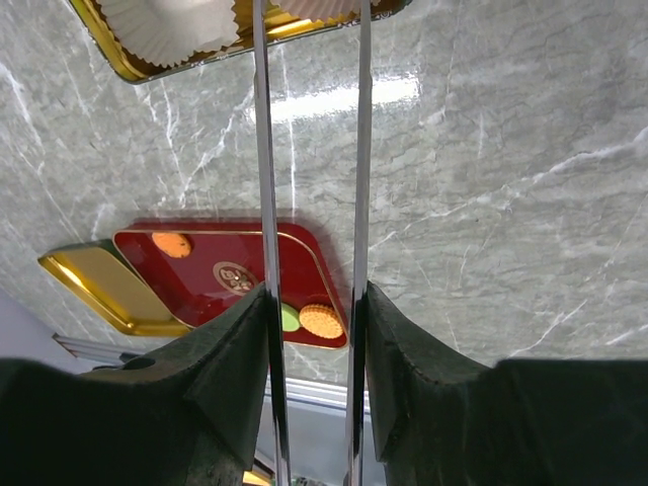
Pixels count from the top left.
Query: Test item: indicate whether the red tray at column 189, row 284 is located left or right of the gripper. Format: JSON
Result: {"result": "left"}
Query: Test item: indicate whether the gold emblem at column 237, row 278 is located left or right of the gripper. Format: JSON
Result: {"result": "left"}
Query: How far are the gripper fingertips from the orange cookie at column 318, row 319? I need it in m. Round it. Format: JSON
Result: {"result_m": 0.26}
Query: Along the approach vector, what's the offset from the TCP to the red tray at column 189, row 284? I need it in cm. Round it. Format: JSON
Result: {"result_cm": 18}
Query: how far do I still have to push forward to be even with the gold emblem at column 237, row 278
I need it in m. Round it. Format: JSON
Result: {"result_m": 0.16}
